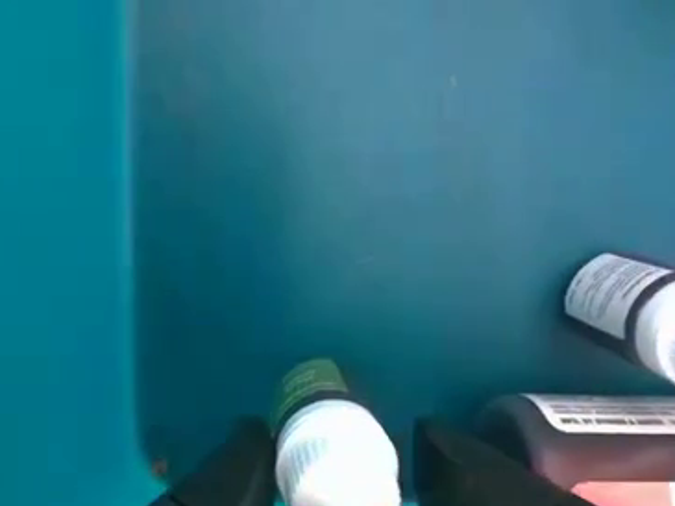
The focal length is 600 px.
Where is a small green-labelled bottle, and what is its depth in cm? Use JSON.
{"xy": [330, 460], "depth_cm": 8.3}
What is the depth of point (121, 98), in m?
0.11
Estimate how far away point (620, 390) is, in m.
0.13
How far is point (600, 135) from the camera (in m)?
0.12
